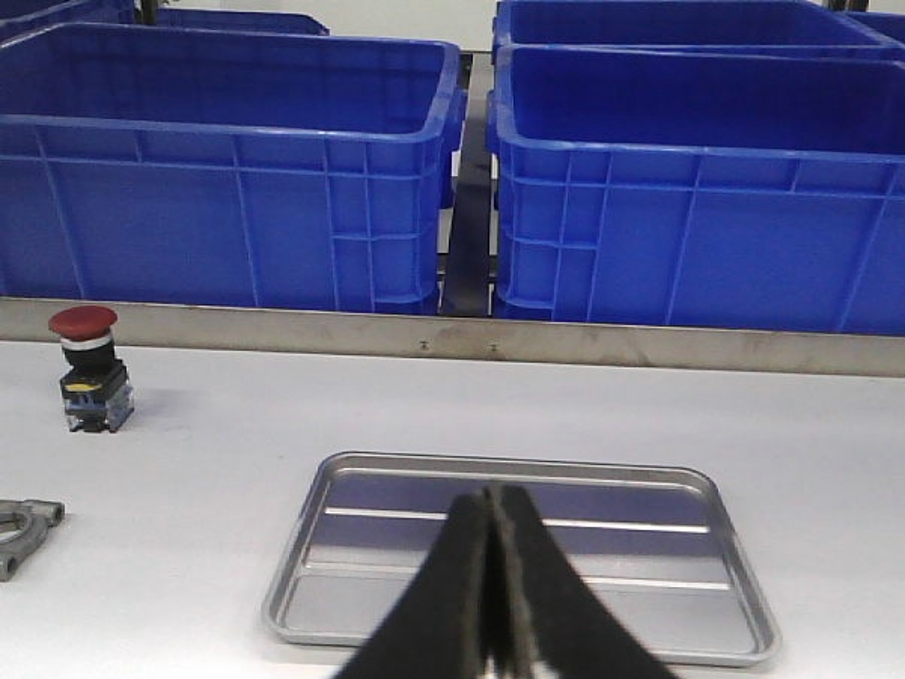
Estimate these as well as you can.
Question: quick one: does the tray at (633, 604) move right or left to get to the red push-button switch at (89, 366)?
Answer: left

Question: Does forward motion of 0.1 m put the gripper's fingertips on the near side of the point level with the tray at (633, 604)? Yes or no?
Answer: yes

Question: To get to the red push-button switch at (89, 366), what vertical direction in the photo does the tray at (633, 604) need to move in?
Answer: up

